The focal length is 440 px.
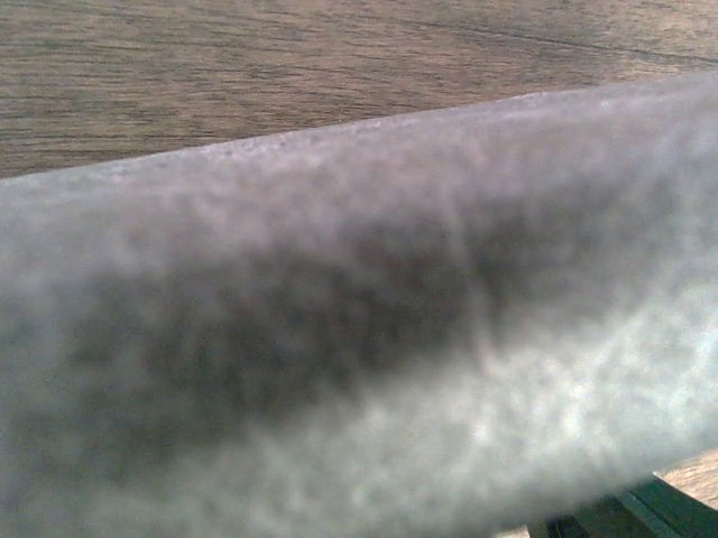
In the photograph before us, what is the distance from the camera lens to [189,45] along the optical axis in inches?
3.38

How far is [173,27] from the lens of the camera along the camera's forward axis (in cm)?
8.5

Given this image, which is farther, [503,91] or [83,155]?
[503,91]

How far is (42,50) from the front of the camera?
0.261 feet

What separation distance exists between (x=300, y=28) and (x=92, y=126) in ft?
0.150

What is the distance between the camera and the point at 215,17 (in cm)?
8.6

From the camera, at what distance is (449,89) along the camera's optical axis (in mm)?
102

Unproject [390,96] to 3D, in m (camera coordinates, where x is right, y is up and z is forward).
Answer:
(0.006, 0.040, 0.099)

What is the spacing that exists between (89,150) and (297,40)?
47 mm

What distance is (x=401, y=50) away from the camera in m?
0.098

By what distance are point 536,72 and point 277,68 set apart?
6.4 cm

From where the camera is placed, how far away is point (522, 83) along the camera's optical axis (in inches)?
4.23

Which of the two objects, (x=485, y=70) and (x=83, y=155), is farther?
(x=485, y=70)

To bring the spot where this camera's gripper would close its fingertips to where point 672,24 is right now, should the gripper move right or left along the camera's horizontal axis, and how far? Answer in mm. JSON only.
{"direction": "right", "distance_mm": 82}

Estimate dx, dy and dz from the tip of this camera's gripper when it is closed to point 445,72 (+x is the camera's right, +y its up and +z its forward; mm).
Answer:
(19, 81, 7)

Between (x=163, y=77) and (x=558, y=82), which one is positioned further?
(x=558, y=82)

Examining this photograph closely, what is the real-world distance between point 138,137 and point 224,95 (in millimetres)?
19

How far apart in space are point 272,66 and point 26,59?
44mm

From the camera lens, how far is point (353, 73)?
9.6 centimetres

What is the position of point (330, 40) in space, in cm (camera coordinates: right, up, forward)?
(-0.7, 5.0, 9.3)

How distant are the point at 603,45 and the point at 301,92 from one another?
8.0 cm

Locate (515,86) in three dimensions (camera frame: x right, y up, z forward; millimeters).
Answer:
(37, 46, 107)

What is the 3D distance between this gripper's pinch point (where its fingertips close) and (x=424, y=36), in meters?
0.089

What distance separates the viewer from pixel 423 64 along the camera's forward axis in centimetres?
10.0
